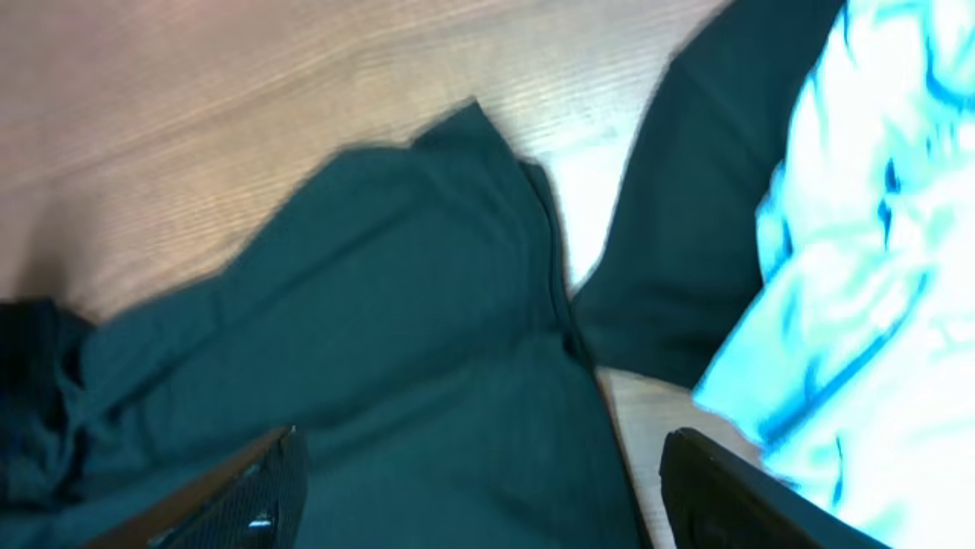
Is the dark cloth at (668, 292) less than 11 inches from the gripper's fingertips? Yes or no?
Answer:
yes
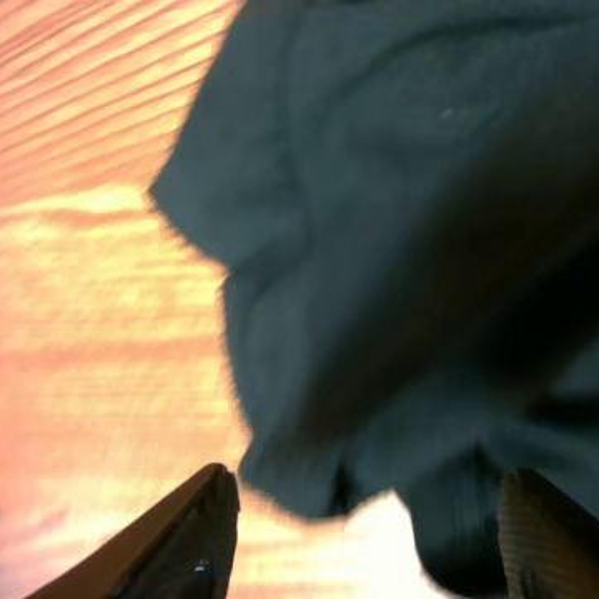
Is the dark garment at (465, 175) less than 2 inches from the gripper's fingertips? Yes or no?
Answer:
no
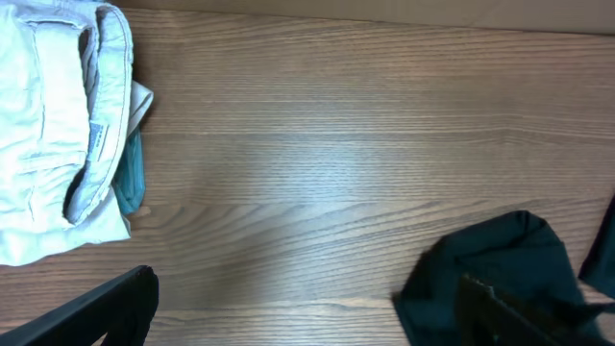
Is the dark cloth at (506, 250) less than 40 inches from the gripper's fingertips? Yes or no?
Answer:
yes
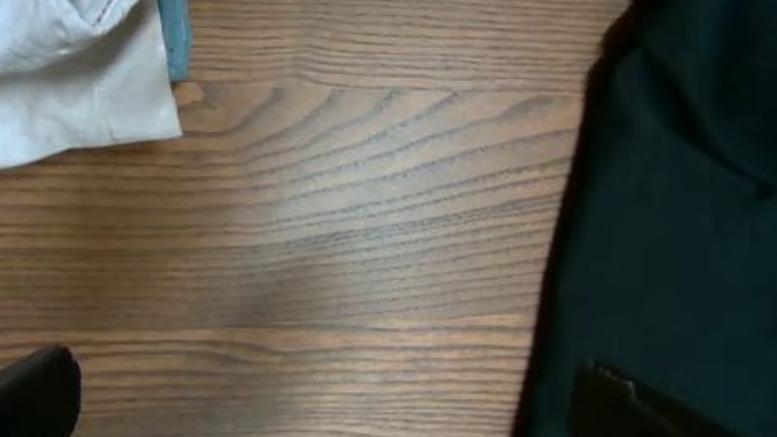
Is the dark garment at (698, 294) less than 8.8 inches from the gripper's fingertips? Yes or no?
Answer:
no
